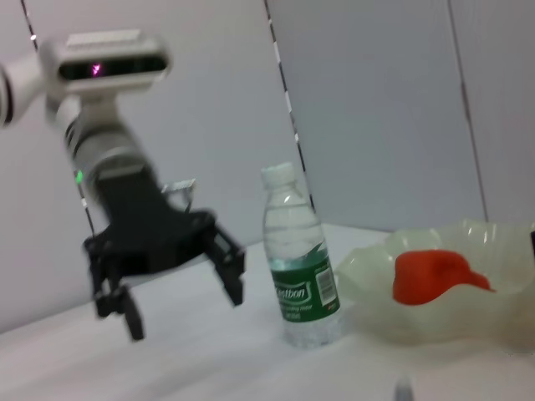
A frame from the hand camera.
Before I go further, how long is the bottle near <300, 267>? 6.9 inches.
Tell me the distance from the viewpoint to the orange near <435, 276>. 18.1 inches.
Does the bottle near <300, 267> measure wider than 1 inch across? Write 1 for yes and 0 for no. 1
What is the distance between the orange near <435, 276> and the fruit plate near <368, 267>, measured point to point? 4.0 inches.
